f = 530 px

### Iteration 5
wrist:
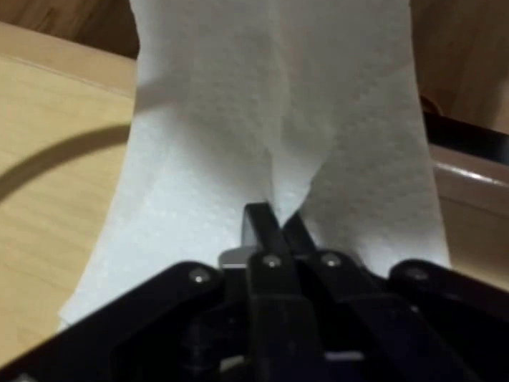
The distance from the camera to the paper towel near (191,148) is 17.5 centimeters.
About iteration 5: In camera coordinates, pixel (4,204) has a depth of 20.3 centimeters.

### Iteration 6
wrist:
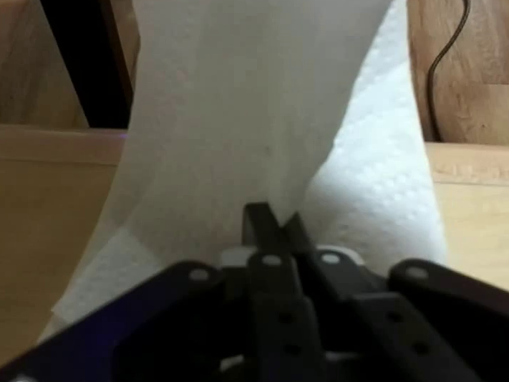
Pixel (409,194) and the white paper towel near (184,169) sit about 7.1 centimeters from each other.
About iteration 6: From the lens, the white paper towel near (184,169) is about 17.6 centimeters away.

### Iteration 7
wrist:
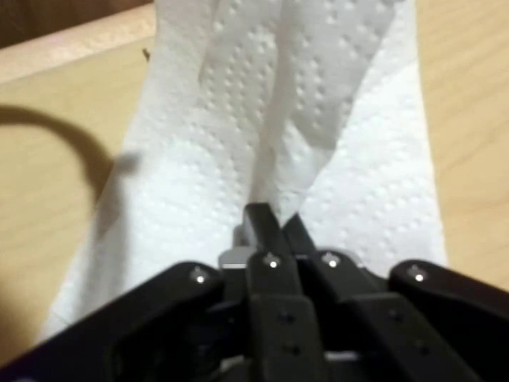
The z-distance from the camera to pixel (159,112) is 17.7 centimeters.
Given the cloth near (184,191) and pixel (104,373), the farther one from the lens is the cloth near (184,191).

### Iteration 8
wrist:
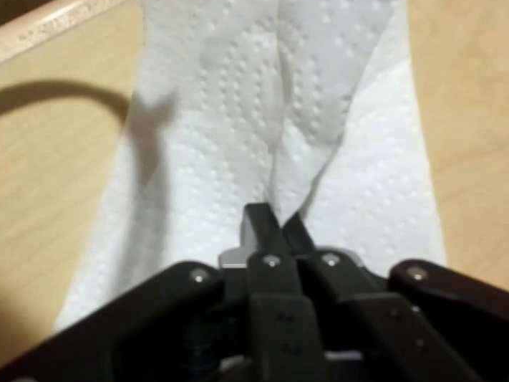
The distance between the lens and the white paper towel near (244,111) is 17.0 centimeters.
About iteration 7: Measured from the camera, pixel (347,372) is 9.6 centimeters away.
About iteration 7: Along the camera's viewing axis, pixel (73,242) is 16.6 centimeters out.
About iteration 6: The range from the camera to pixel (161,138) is 17.7 centimeters.
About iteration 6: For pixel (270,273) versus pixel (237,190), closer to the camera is pixel (270,273).
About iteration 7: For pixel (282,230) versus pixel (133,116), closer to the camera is pixel (282,230).
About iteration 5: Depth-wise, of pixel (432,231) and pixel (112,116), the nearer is pixel (432,231).
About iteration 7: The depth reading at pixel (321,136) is 15.9 centimeters.
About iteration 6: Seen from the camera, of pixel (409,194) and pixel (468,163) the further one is pixel (468,163).
